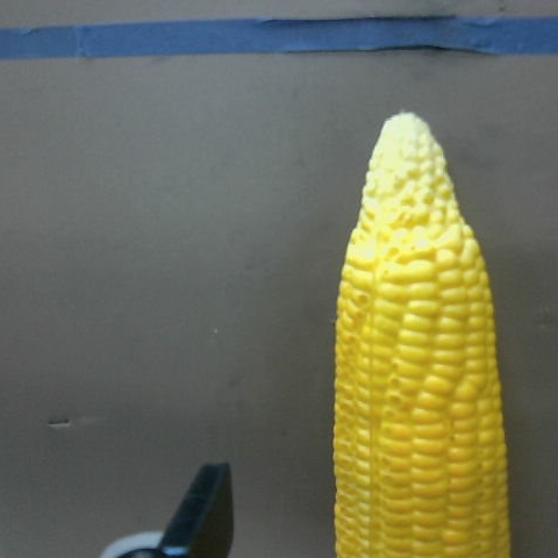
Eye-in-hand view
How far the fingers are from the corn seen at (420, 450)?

32 millimeters

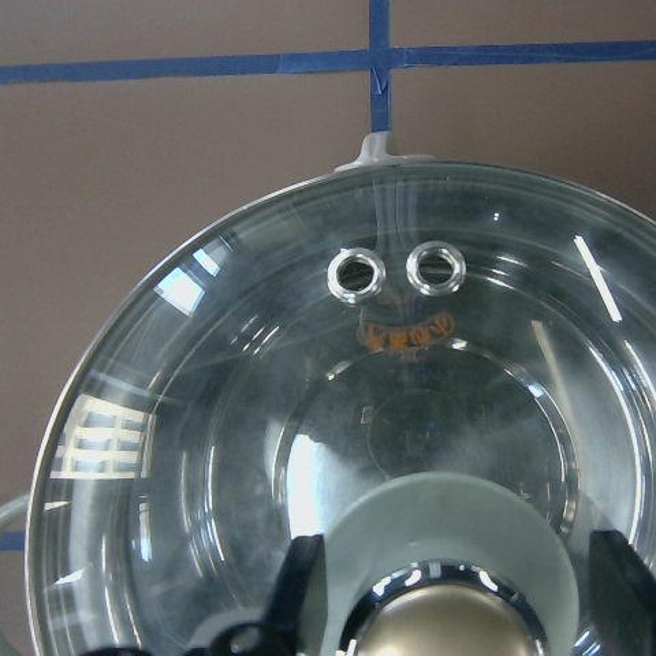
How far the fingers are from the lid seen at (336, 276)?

102 millimeters

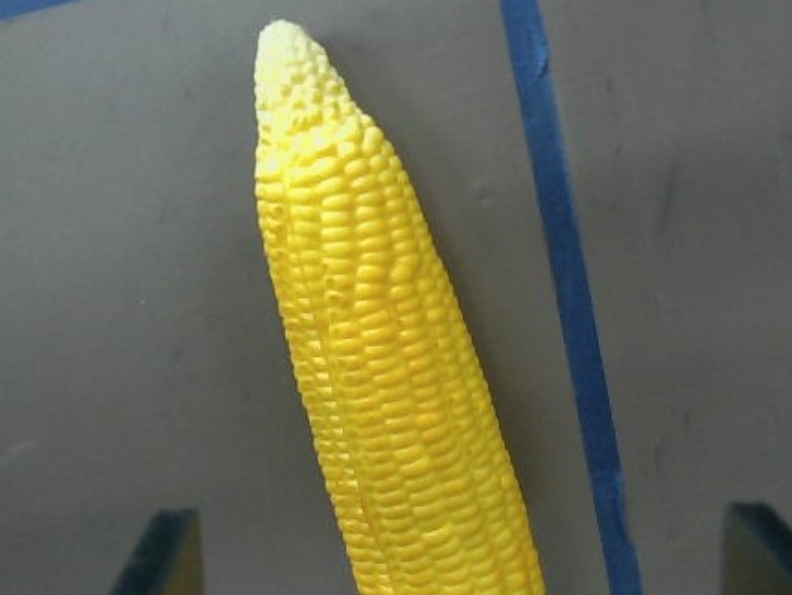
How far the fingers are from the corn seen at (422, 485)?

57 millimeters

